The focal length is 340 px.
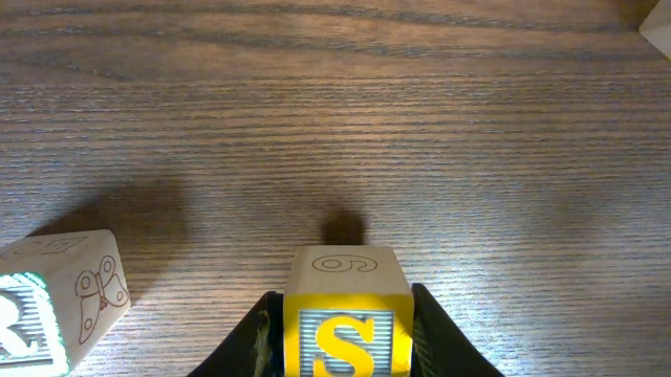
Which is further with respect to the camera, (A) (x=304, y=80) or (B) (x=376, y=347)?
(A) (x=304, y=80)

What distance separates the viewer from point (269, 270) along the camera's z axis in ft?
0.39

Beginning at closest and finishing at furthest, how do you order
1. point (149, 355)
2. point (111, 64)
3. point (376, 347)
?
point (376, 347) < point (111, 64) < point (149, 355)

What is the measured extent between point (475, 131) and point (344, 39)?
5.2 cm

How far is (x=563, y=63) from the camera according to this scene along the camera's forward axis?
0.11 m

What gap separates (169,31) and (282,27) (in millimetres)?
34

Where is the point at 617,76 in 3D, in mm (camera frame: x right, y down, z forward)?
(93, -37, 111)

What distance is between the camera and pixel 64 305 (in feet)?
0.29

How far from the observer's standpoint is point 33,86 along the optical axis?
102 millimetres

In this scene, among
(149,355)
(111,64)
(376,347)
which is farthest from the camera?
(149,355)

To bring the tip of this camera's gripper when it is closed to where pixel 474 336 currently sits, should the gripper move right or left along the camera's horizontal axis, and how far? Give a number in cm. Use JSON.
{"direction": "right", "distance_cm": 5.4}

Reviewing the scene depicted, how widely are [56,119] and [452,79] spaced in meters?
0.12

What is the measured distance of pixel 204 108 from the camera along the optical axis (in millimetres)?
106

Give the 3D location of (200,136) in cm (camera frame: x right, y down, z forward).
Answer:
(-4.3, -1.7, 10.8)

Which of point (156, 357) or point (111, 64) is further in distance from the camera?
point (156, 357)

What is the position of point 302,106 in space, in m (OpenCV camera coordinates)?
(-0.011, -0.026, 0.108)

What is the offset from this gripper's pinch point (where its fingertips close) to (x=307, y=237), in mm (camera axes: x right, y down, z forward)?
(-9, -17, 22)

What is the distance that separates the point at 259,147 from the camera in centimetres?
11.0

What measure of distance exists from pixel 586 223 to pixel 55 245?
17.6 cm

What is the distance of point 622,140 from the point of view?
116mm

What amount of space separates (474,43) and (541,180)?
5.2 cm

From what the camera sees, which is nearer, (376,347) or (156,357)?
(376,347)

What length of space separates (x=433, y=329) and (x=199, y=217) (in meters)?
0.08

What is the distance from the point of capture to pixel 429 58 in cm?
10.7

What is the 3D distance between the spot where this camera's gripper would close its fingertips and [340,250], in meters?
0.02

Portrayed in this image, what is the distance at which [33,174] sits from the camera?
0.11 m

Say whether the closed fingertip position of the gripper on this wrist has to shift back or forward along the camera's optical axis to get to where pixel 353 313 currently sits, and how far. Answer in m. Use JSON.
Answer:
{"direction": "back", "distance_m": 0.017}
